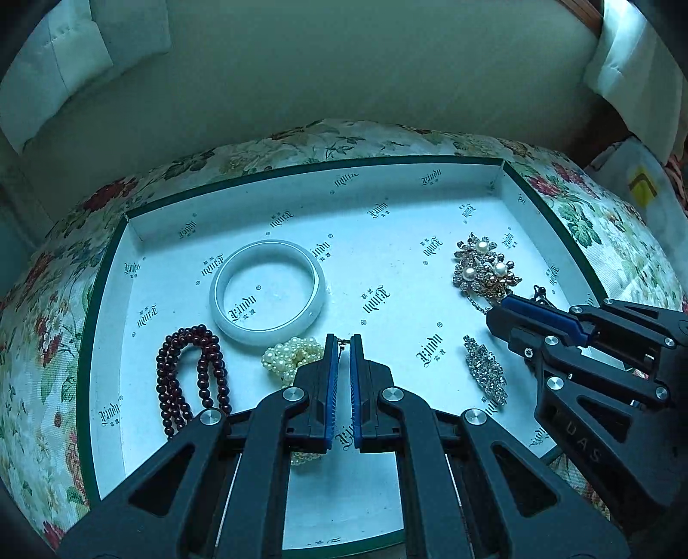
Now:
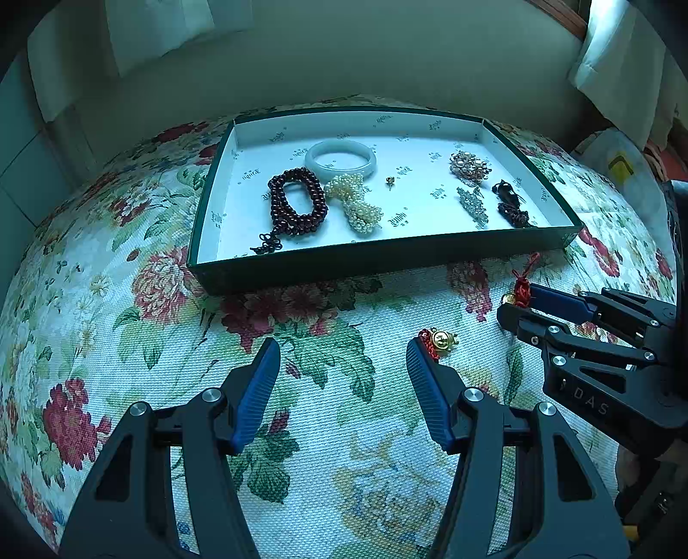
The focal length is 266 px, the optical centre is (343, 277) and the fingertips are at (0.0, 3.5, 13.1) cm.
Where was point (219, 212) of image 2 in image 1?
[113, 397]
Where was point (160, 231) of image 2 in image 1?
[71, 396]
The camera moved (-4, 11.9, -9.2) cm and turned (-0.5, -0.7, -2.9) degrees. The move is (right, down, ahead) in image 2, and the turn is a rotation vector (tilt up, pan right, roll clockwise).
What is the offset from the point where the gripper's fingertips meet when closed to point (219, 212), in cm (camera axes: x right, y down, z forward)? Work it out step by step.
In image 1: (113, 397)
Lens distortion: too large to triangulate
Depth: about 19.7 cm
Right of the camera: about -10.2 cm
Down from the camera: about -5.4 cm
Offset = (right, down, depth) - fingertips = (-10.2, -5.4, 19.7) - (0.0, 3.5, 13.1) = (-10.2, -8.9, 6.6) cm
Between the fingers? no
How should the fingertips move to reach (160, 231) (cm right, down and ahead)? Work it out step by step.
In image 1: (71, 396)
Lens distortion: too large to triangulate
Depth: about 19.4 cm
Right of the camera: about -16.5 cm
Down from the camera: about -4.1 cm
Offset = (right, down, depth) - fingertips = (-16.5, -4.1, 19.4) - (0.0, 3.5, 13.1) = (-16.5, -7.6, 6.3) cm
Between the fingers? no
